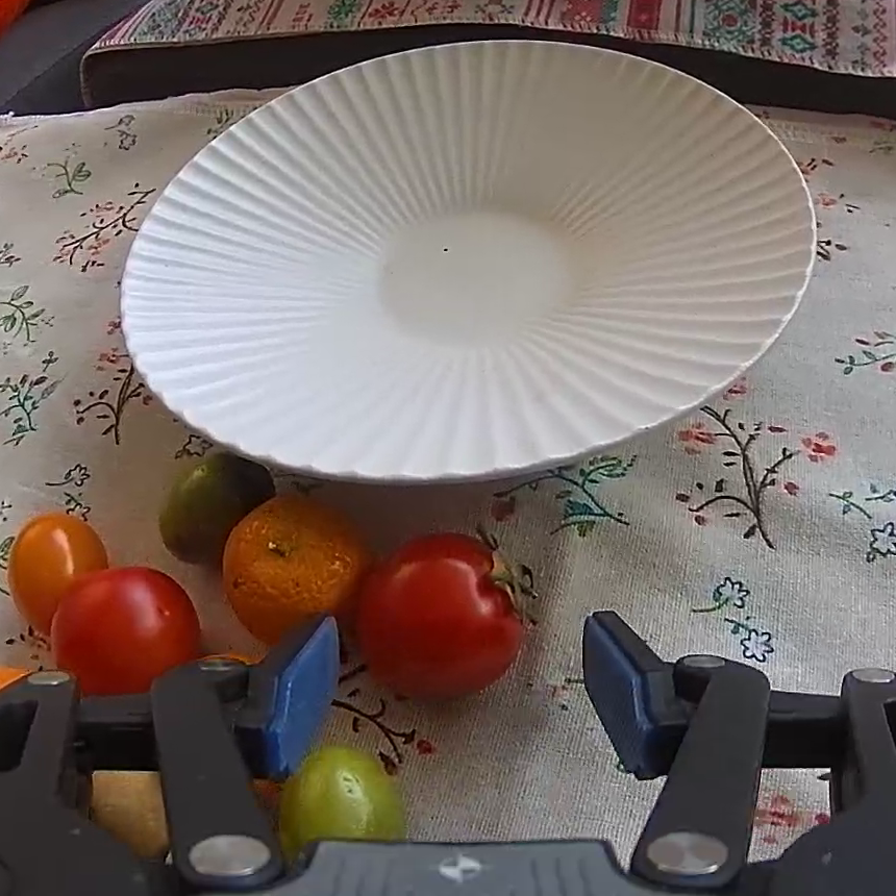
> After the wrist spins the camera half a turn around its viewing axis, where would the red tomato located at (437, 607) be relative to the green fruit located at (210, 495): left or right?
left
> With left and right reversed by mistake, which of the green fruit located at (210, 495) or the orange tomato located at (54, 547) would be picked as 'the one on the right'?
the orange tomato
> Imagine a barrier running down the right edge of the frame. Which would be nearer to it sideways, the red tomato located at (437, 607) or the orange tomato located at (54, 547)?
the red tomato
